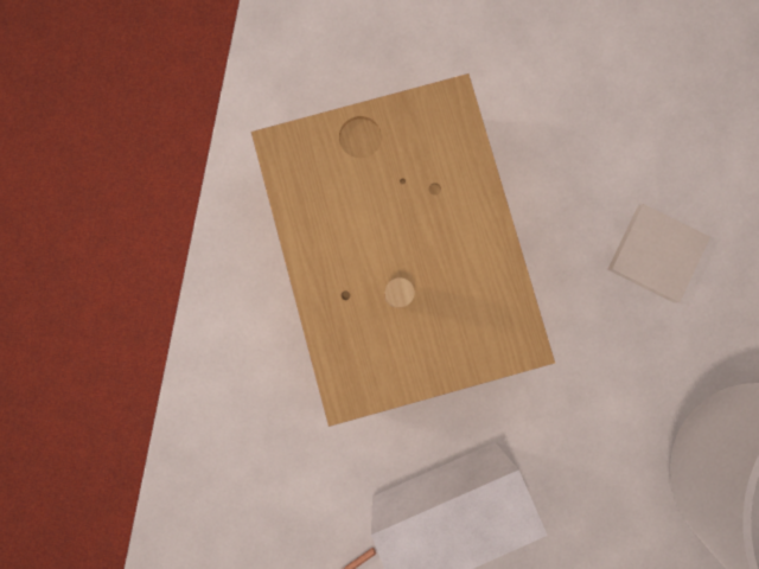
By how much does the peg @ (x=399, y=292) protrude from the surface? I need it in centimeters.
4.0 cm

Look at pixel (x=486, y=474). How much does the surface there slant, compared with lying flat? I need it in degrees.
90°

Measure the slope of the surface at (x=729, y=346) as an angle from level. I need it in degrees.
0°

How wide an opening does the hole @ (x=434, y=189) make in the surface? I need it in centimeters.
0.8 cm

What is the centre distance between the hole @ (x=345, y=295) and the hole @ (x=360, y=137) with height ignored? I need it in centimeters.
10.7 cm

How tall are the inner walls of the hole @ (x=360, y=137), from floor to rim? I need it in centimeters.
0.4 cm

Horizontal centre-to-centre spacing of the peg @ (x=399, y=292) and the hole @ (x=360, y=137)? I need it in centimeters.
10.9 cm

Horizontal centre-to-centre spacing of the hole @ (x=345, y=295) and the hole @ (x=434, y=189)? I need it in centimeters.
9.2 cm

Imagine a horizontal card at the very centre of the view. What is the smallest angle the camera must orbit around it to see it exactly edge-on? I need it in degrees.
87°

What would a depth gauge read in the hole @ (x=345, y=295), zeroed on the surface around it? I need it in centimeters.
0.7 cm

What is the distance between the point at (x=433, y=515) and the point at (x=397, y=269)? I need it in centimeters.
16.3 cm

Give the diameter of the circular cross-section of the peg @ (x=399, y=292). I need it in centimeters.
1.6 cm

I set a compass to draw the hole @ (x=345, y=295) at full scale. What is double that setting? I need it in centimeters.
0.6 cm

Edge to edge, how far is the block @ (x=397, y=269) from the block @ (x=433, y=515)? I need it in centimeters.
6.2 cm

